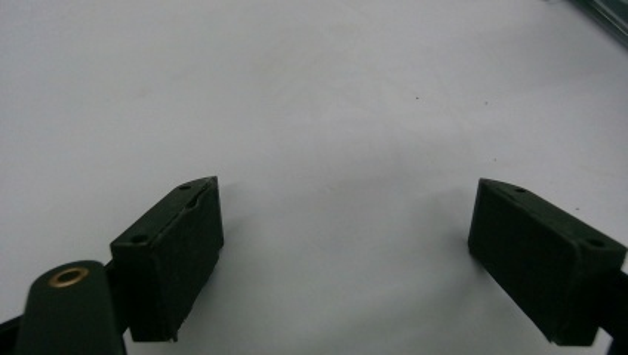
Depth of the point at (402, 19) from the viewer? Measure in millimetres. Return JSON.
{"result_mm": 155}

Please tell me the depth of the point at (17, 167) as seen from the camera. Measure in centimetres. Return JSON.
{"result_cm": 11.7}

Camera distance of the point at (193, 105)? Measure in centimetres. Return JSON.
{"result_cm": 13.1}

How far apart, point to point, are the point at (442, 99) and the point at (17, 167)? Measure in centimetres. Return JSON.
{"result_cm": 16.5}

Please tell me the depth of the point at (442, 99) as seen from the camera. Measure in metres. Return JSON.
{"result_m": 0.132}

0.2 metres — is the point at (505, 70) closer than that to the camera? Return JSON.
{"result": true}

